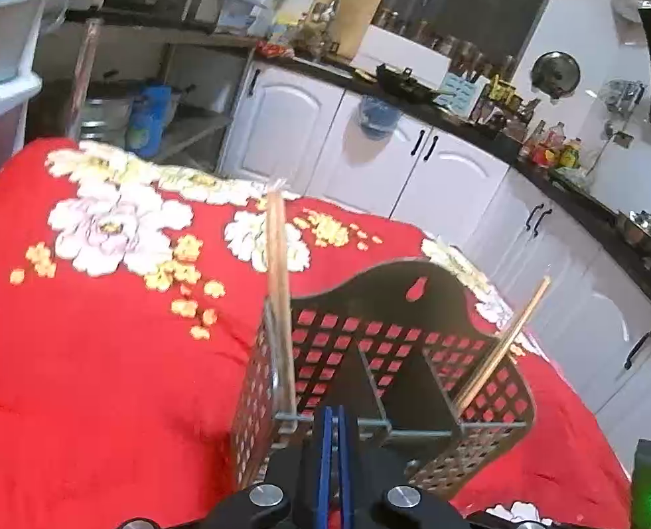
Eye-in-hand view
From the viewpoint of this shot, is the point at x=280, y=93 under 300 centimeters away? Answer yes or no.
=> Yes
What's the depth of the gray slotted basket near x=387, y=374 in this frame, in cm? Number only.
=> 27.7
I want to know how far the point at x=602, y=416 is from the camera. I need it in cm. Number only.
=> 80.0
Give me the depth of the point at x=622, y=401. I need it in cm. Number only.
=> 75.9
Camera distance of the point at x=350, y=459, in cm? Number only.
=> 8.9
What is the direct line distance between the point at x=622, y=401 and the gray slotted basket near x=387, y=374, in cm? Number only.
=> 86.3
